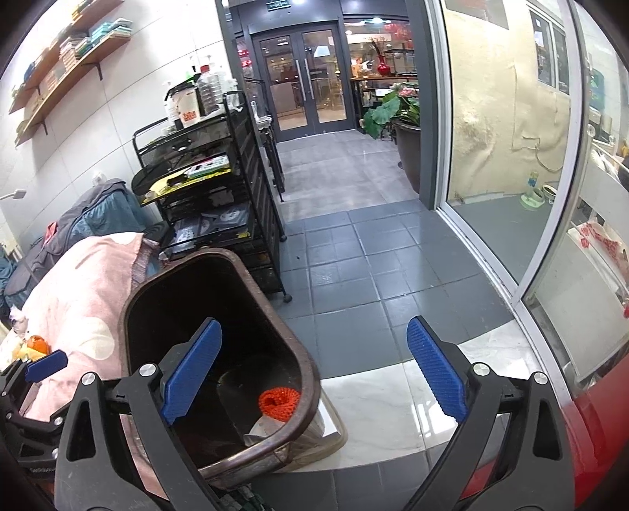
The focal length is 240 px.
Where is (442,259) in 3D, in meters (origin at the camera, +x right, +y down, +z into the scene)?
(0.645, 0.024, 1.115)

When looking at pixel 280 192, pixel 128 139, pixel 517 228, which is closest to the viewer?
pixel 128 139

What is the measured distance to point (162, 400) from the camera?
5.8 centimetres

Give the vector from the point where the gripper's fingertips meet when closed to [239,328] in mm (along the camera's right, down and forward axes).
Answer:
(-150, 108, 314)

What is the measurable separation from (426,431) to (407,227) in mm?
1107

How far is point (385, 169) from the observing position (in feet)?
7.618

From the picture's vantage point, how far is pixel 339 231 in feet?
4.820

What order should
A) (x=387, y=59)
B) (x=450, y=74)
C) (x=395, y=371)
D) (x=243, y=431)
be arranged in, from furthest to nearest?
(x=387, y=59), (x=450, y=74), (x=395, y=371), (x=243, y=431)

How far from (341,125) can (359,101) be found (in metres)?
0.594

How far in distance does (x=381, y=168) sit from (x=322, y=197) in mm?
805

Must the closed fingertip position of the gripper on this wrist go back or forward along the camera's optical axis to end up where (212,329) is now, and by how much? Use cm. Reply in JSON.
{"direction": "back", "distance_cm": 2.7}

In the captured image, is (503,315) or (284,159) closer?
(503,315)

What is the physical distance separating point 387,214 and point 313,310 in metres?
0.845

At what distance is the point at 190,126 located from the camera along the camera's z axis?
1.911 ft

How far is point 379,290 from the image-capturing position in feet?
3.499

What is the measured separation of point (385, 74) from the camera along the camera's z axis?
120.92 inches

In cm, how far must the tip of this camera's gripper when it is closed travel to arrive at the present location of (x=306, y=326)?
90.1

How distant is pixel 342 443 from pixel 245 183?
0.820 metres

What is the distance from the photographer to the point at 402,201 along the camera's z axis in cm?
161.7

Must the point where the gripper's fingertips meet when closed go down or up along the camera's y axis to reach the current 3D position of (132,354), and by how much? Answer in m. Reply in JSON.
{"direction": "down", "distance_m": 0.094}

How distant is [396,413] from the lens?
2.042 ft

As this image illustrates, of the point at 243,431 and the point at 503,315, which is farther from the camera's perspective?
the point at 503,315

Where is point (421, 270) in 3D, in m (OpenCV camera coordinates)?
(0.512, 0.079, 1.097)

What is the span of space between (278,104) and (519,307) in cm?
425.3

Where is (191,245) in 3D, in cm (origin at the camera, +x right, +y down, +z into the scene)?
(-42.1, -3.2, 74.6)

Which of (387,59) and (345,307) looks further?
(387,59)
